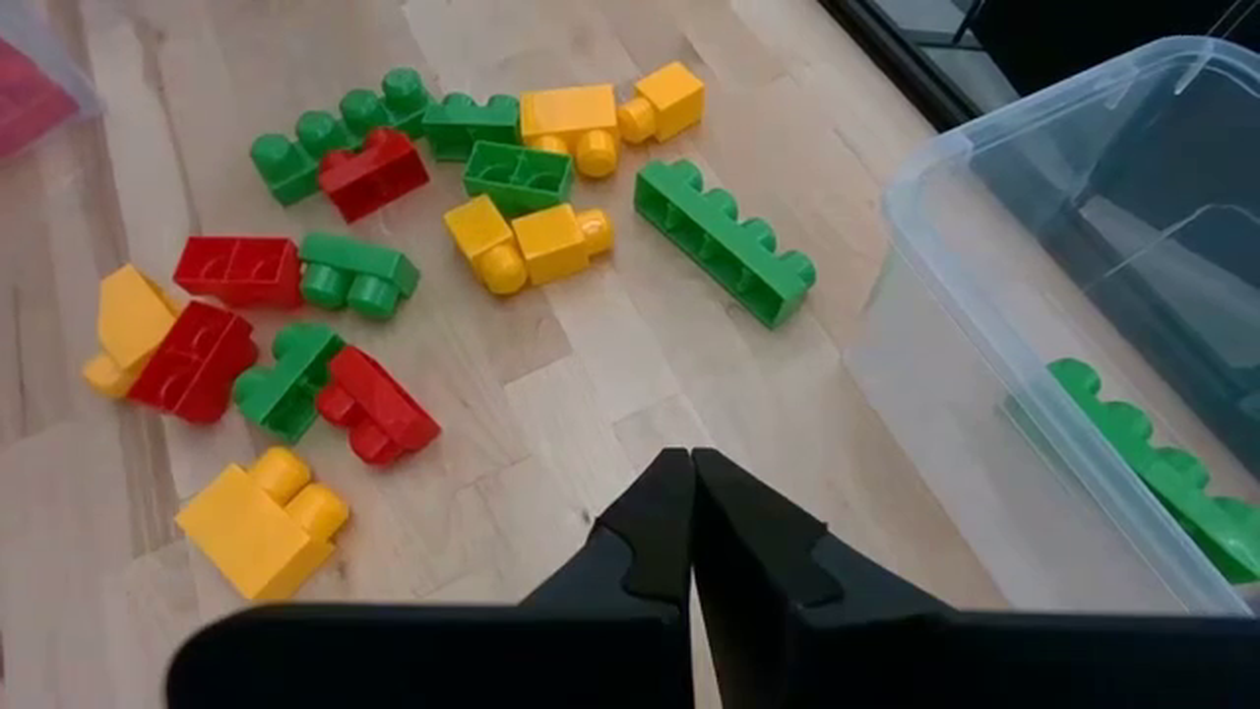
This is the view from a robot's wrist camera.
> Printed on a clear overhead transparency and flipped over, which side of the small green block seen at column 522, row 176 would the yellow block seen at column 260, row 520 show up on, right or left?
right
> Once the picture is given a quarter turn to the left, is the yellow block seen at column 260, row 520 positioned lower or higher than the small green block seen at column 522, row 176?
lower
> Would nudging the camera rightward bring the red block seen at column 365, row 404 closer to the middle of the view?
no
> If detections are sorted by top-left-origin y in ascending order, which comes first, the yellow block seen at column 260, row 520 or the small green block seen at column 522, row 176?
the small green block
